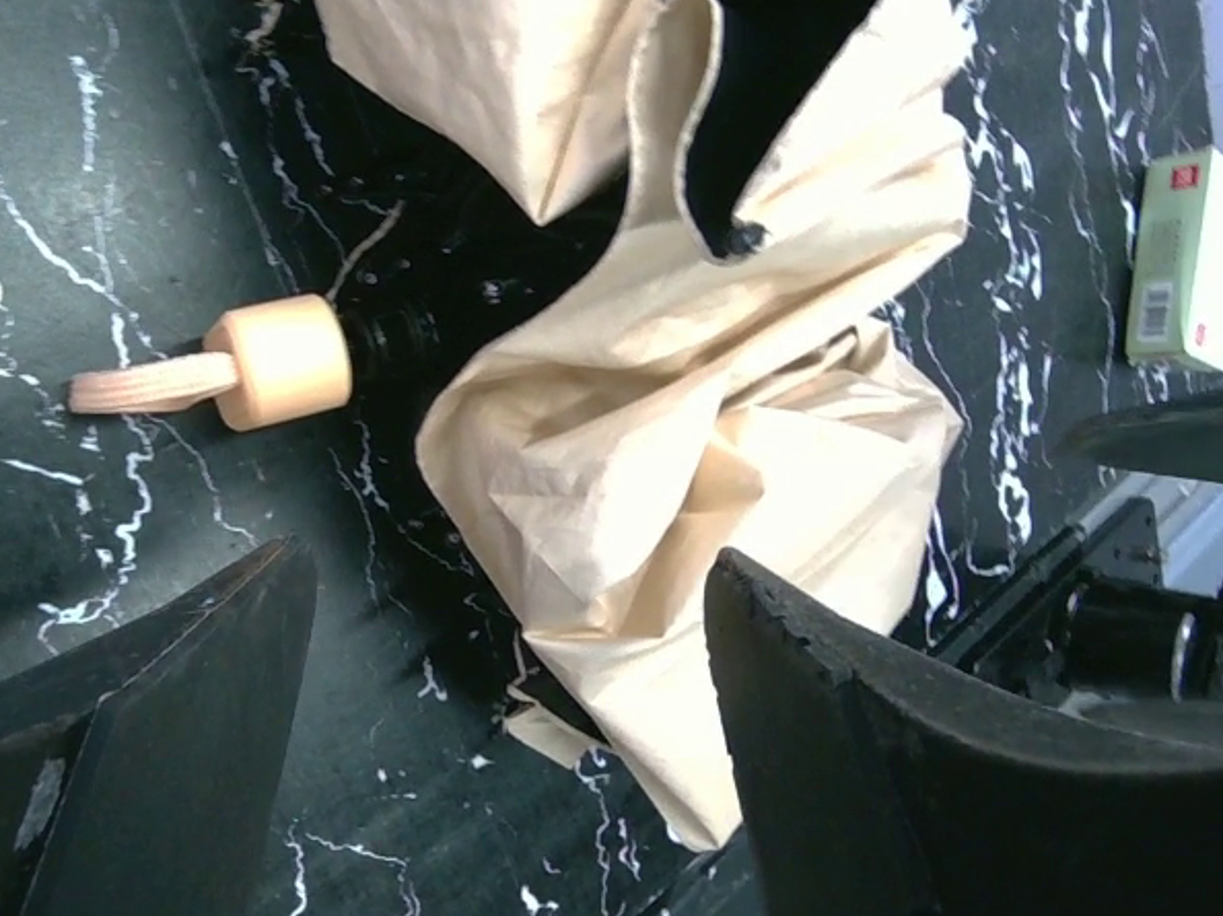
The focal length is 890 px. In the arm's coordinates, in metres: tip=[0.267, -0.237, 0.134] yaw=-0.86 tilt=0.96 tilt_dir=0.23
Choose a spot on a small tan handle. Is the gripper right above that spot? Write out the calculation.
Small tan handle: at (157, 388)
Where the gripper would land: (271, 495)
Gap right in the image ≈ -0.038 m
Gap up in the image ≈ 0.029 m
Image right, in the arm's axes = (cos(yaw), sin(yaw)) = (cos(-0.86), sin(-0.86)) = (0.652, -0.758)
Image up, in the arm's axes = (-sin(yaw), cos(yaw)) = (0.758, 0.652)
Move = gap right × image right + gap up × image up = -0.038 × (0.652, -0.758) + 0.029 × (0.758, 0.652) = (-0.003, 0.048) m
New position = tip + move = (0.267, -0.237) + (-0.003, 0.048) = (0.264, -0.189) m
Length of the move = √((-0.003)² + 0.048²) = 0.048 m
Lined up (within 0.02 m)? 0.048 ≥ 0.02, so no
